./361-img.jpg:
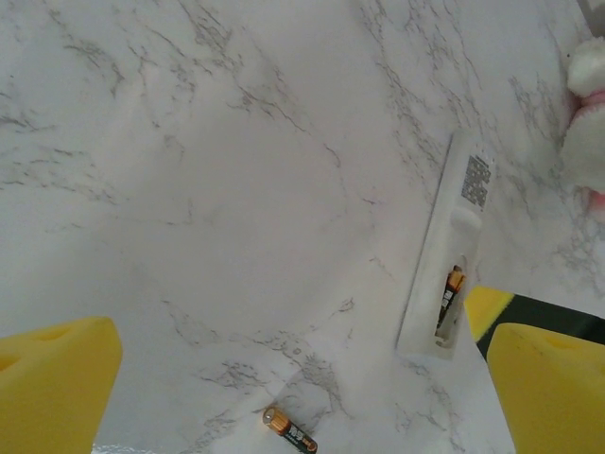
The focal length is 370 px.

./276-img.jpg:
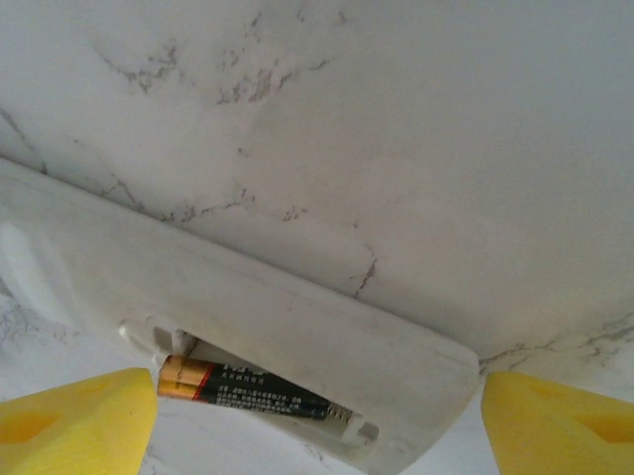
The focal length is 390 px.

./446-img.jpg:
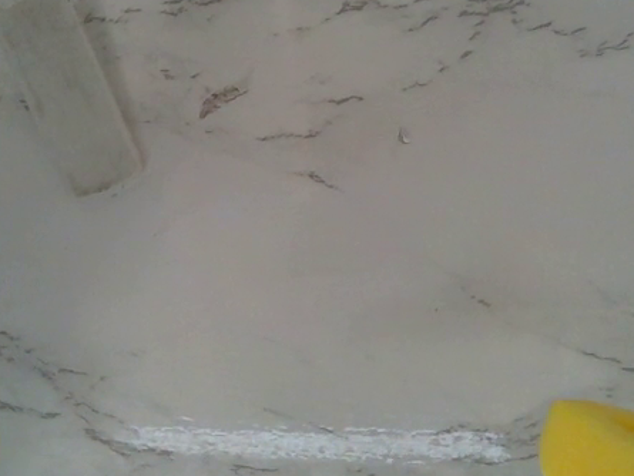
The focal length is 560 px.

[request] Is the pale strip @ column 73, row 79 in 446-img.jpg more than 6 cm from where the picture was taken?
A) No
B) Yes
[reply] B
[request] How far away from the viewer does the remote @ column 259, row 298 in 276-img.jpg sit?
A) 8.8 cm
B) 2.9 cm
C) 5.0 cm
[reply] A
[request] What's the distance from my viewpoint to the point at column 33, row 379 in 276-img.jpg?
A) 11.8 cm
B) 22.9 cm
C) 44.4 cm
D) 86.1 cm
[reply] B
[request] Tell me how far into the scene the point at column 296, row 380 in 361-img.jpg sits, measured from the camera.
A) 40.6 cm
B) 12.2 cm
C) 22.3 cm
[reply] C
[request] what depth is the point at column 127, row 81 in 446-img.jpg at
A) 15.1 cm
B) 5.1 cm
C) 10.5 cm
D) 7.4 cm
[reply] A
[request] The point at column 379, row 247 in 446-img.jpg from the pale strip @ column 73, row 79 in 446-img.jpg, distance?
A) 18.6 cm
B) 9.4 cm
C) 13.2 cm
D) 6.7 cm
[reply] B
